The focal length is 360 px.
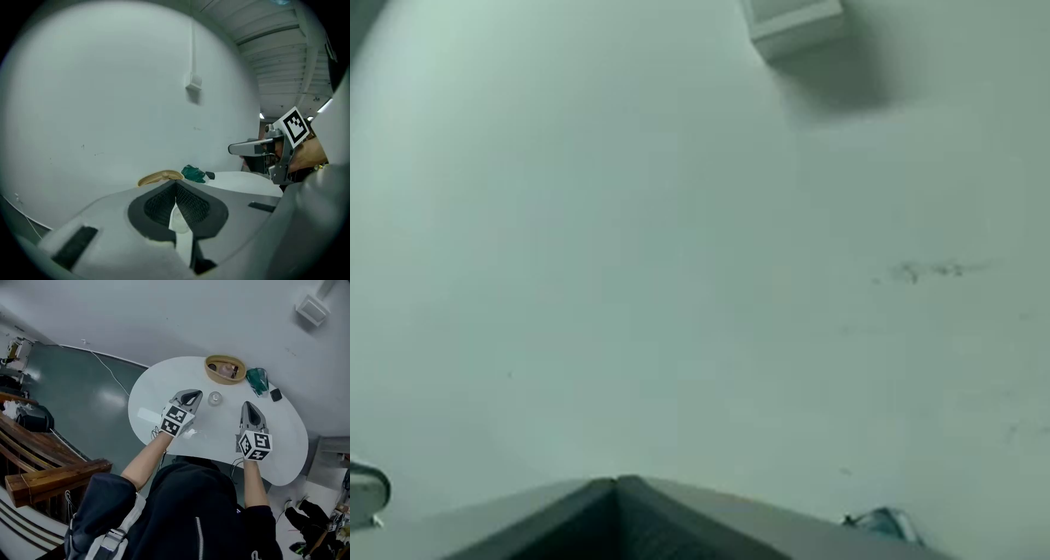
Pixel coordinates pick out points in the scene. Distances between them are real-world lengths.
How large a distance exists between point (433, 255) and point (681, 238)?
0.575 metres

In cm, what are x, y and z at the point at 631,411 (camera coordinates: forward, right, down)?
(43.7, -8.4, 17.0)

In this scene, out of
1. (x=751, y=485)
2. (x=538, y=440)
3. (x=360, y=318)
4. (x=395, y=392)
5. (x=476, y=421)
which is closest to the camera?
(x=751, y=485)

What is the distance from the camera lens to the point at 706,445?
0.396 m

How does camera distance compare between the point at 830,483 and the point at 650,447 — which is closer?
the point at 830,483

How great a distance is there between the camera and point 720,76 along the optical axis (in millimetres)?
367

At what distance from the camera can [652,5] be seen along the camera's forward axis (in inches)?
15.32

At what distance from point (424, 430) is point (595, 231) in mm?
778

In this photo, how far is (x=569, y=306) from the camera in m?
0.469

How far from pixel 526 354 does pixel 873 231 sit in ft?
1.623

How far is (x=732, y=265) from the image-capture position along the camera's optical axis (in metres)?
0.377

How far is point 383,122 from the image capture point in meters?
0.720

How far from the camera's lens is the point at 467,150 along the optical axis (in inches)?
21.67

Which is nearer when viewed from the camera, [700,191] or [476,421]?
[700,191]

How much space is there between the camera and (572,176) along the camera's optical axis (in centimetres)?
45.4

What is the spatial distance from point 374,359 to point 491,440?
69.5 centimetres

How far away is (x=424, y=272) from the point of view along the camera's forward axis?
25.20 inches

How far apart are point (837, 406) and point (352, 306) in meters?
1.471

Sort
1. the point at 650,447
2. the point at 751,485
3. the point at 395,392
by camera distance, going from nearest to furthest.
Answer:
the point at 751,485 → the point at 650,447 → the point at 395,392

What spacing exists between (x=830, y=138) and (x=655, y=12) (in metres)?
0.265

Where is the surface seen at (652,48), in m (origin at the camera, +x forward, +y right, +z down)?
(0.395, -0.045, -0.281)

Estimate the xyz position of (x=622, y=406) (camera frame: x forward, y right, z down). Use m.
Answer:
(0.442, -0.098, 0.166)
